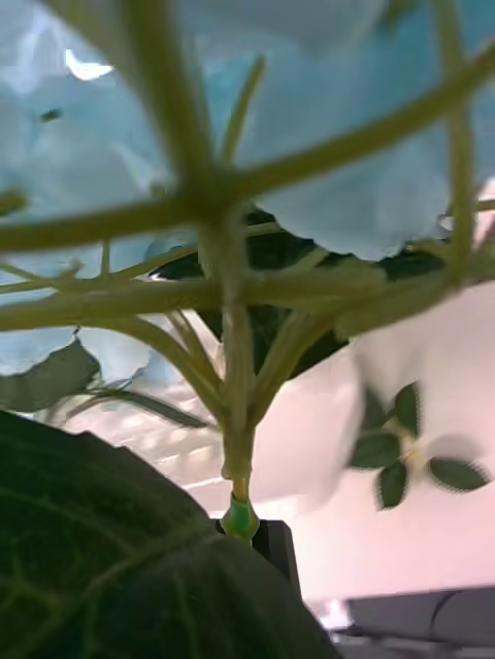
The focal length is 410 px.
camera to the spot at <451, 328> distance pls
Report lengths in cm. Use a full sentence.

The estimated depth of the spot at <451, 328> from the camera is 29.5 cm.

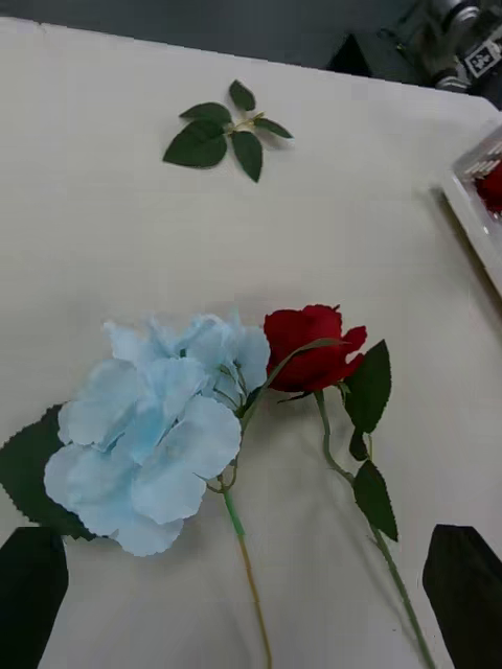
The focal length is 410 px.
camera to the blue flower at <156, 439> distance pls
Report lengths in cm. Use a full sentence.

The estimated depth of the blue flower at <156, 439> from the camera is 20.9 cm.

